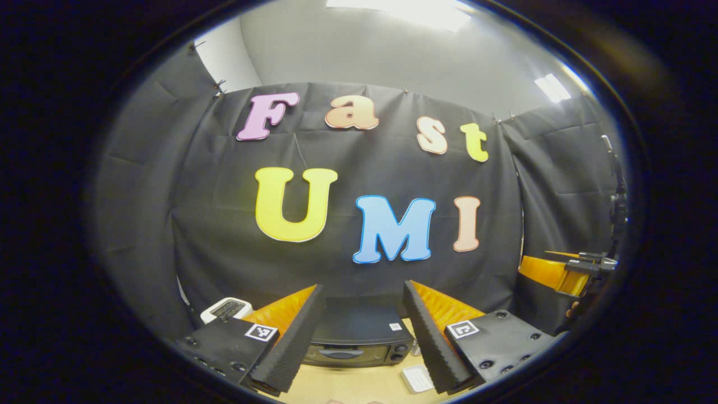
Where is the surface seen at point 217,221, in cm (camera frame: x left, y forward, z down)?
(64.1, 62.6, 8.1)

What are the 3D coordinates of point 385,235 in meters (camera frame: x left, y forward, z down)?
(-0.109, 0.732, 0.141)

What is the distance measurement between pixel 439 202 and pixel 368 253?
42.1 cm

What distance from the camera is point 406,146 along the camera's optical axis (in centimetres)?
79.0

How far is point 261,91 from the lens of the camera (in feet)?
2.396

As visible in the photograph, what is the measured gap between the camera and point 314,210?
69.8 cm

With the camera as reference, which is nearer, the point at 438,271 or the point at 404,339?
the point at 404,339

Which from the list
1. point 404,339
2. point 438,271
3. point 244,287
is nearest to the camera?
point 404,339

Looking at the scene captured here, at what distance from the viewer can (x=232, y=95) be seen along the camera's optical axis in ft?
2.254

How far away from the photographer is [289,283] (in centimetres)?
65.7

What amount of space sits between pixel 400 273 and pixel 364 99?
0.989 m

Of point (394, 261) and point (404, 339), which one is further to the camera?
point (394, 261)

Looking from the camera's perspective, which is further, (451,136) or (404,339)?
(451,136)

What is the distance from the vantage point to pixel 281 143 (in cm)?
71.9

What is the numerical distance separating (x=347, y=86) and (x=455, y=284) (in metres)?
1.354

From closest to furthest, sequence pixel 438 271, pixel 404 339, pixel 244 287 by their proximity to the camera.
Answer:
pixel 404 339, pixel 244 287, pixel 438 271

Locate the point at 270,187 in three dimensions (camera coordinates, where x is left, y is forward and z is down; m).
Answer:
(0.372, 0.685, -0.085)

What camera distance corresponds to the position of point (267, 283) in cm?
63.9

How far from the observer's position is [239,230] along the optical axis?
2.117ft

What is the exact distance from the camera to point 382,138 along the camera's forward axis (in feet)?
2.553

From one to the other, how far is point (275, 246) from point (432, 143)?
91.3 cm

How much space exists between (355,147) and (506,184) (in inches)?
34.88

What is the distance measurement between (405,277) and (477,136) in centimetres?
98.6
